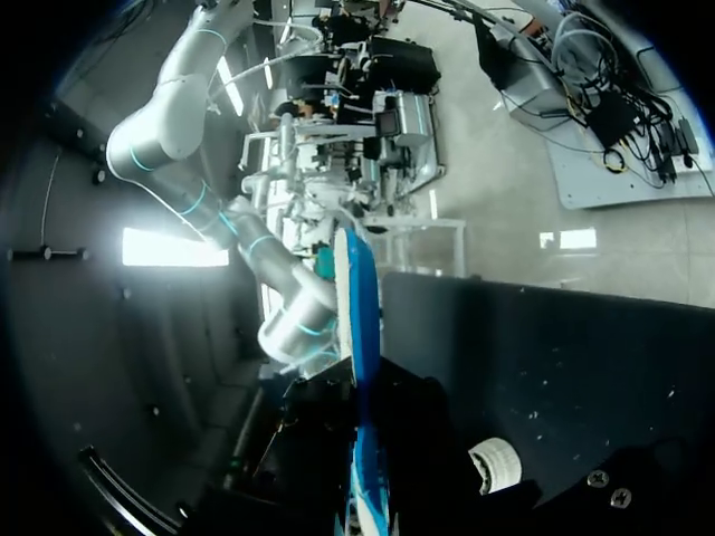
(1) Measure how far pixel (x=501, y=266) and pixel (x=456, y=141) are from each other. Report lengths in m.
Solution: approx. 0.90 m
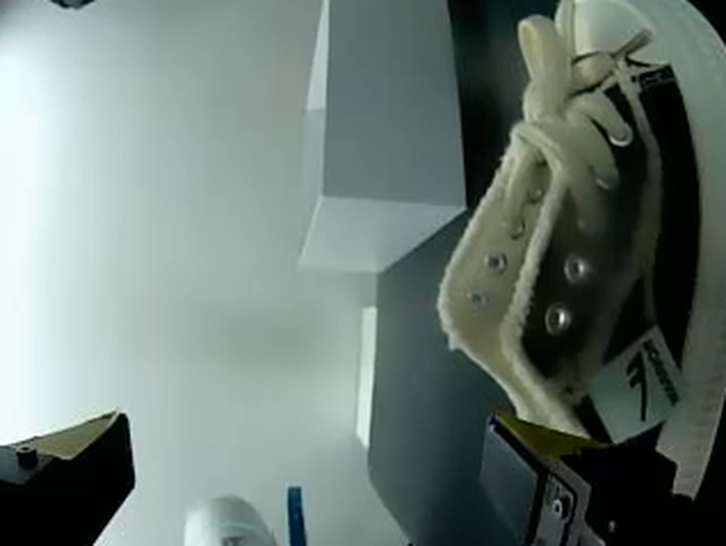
(2) Measure how far pixel (x=368, y=85) and pixel (x=466, y=197) are from each other. Report lengths in m.
Solution: approx. 0.15 m
